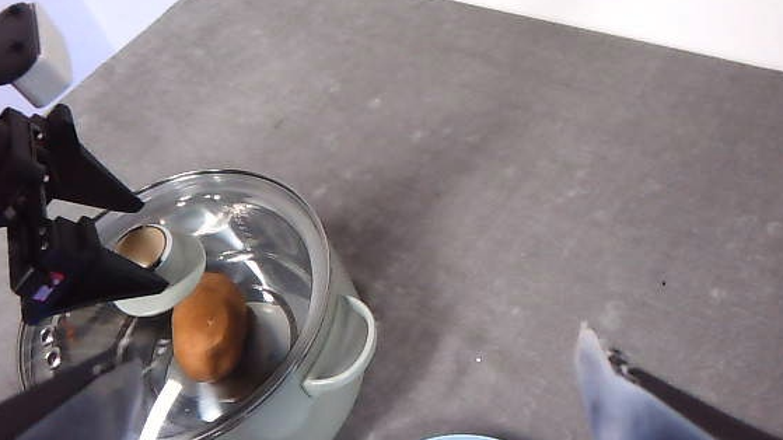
Moving straight along its axis, the tool tip reaches the level of the orange-brown potato after 31.4 centimetres.
Relative to the end effector, the orange-brown potato falls on the left.
